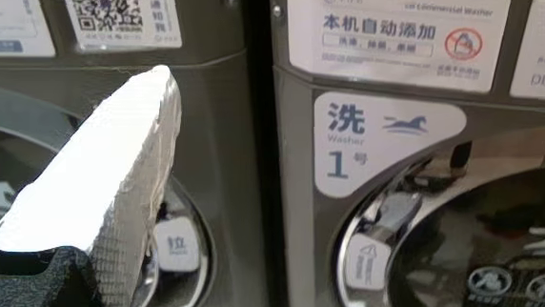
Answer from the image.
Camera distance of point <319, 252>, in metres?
0.776
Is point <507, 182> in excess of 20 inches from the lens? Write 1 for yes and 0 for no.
1
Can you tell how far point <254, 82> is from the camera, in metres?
0.674
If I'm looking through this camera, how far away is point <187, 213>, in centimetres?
78.7
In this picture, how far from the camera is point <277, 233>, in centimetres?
88.2
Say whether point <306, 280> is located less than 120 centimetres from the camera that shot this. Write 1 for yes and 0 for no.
1
